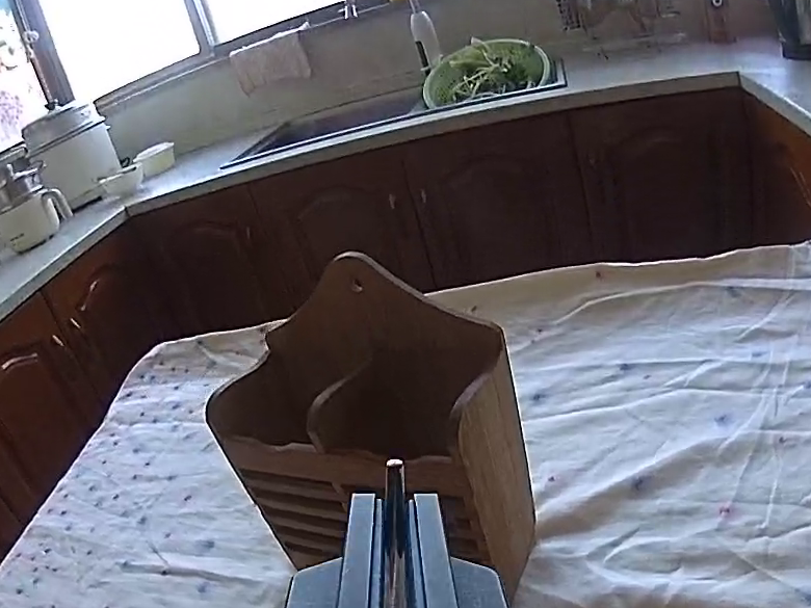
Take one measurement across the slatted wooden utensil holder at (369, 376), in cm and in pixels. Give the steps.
Physical size ≈ 16.6 cm
Opposite edges: (213, 395), (521, 436)
Apparent size = sqrt((521 - 213)^2 + (436 - 395)^2) = 311 px
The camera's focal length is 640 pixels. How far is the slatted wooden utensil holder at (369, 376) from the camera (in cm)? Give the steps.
Depth = focal length * physical size / apparent size = 640 * 16.6 / 311 = 34.2 cm
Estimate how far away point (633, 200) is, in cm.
121.4
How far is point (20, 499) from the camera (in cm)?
110.7
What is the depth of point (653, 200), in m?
1.201
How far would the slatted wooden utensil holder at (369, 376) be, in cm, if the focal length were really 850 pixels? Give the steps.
Depth = focal length * physical size / apparent size = 850 * 16.6 / 311 = 45.4 cm
